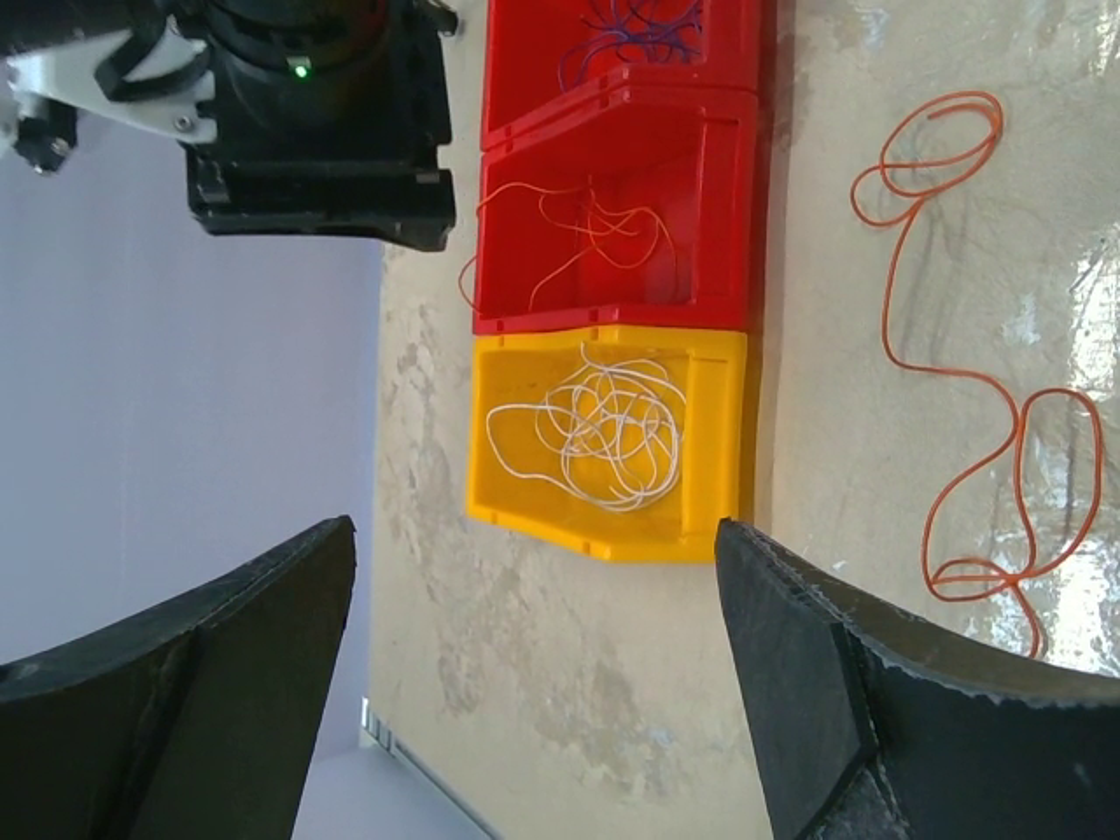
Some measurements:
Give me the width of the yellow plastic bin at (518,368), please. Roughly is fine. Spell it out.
one hundred twenty millimetres
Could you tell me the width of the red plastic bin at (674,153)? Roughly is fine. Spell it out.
one hundred seventeen millimetres
